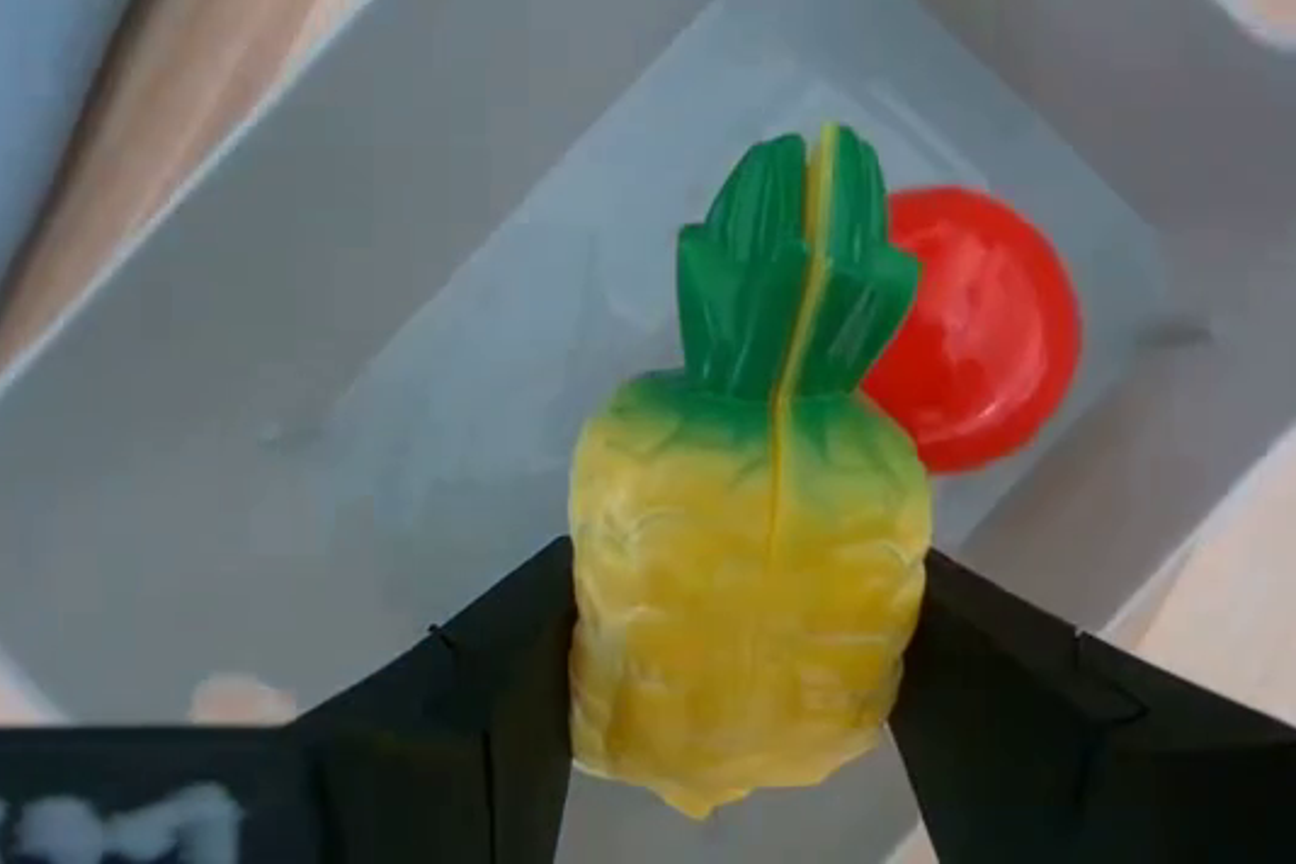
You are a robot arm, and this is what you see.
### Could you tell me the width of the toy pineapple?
approx. 37 mm

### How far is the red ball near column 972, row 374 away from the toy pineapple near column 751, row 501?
approx. 66 mm

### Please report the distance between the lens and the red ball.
approx. 127 mm

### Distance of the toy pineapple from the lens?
approx. 78 mm

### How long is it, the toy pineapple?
approx. 69 mm

